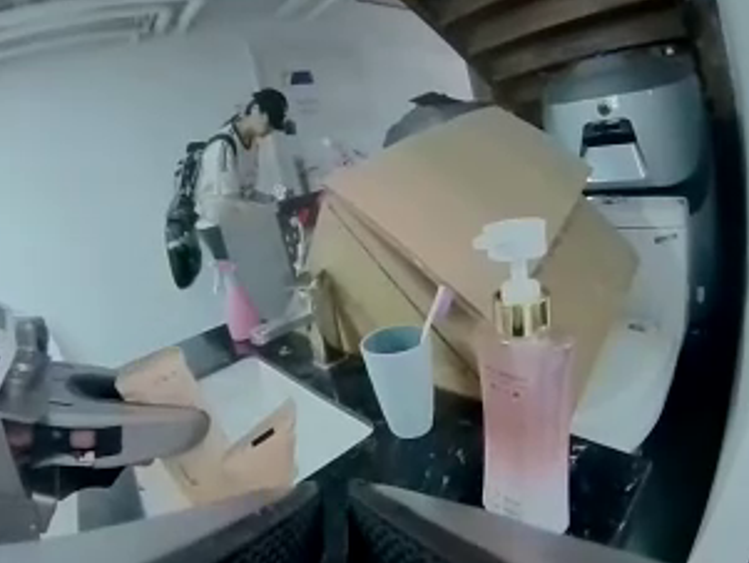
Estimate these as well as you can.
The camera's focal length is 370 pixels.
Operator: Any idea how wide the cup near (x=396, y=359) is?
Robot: Somewhere near 6.8 centimeters.
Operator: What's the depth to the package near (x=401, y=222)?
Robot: Around 43.4 centimeters.
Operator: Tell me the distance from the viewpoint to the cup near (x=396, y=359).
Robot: It's roughly 39.9 centimeters from the lens.
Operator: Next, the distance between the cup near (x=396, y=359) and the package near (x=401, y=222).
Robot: About 16.0 centimeters.
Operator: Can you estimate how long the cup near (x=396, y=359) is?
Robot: My estimate is 13.4 centimeters.
